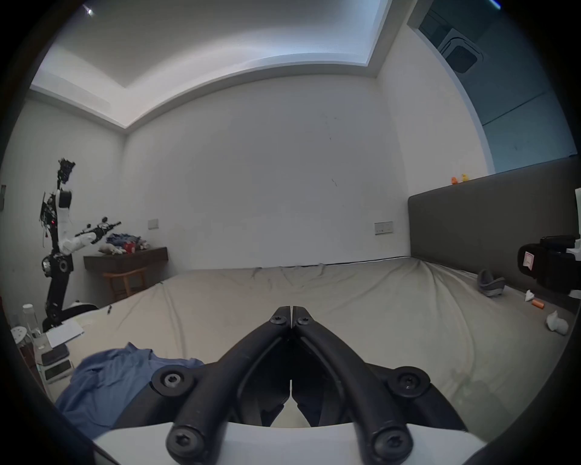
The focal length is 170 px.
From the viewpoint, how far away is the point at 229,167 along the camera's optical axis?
53.28 inches

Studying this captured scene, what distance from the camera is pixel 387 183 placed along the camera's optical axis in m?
1.260

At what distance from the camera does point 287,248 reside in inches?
53.00

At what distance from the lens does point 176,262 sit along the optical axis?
1.423 m

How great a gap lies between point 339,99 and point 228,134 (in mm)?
1082

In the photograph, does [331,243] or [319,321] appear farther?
[331,243]

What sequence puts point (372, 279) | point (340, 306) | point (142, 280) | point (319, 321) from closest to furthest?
point (319, 321) → point (340, 306) → point (372, 279) → point (142, 280)

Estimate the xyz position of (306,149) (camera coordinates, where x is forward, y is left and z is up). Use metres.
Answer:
(1.302, -0.126, 0.690)

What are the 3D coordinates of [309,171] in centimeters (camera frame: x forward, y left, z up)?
(130.9, -14.8, 49.4)

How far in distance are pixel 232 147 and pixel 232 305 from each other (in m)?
1.282

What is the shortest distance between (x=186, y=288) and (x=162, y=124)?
1904mm

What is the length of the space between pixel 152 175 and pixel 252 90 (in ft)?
4.557

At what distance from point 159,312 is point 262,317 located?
0.488 metres

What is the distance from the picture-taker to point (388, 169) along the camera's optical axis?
125.1cm

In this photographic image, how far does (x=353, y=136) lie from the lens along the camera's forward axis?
4.139 feet

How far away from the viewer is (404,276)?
813 millimetres

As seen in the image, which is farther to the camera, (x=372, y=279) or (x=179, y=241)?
(x=179, y=241)

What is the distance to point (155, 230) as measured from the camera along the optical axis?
1.428 meters

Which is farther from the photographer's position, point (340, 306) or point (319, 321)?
point (340, 306)

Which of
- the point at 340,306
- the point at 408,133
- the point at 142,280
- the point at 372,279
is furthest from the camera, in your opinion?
the point at 142,280

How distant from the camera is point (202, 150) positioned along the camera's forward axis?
1365 millimetres

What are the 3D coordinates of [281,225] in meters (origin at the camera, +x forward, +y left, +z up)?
(1.342, 0.072, 0.064)

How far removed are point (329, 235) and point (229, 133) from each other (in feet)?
4.163
